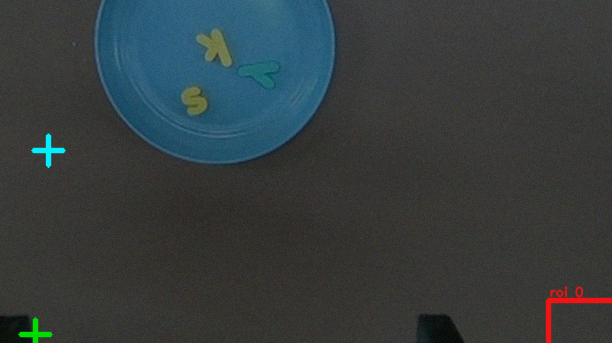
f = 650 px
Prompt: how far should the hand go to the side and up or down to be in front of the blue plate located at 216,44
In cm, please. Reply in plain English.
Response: To line the gripper up with the blue plate located at 216,44, it should move 3.4 cm left and 6.1 cm up.

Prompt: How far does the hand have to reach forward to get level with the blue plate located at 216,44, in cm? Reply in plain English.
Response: In the gripper's forward direction, the gap from the tips to the blue plate located at 216,44 measures 39.2 cm.

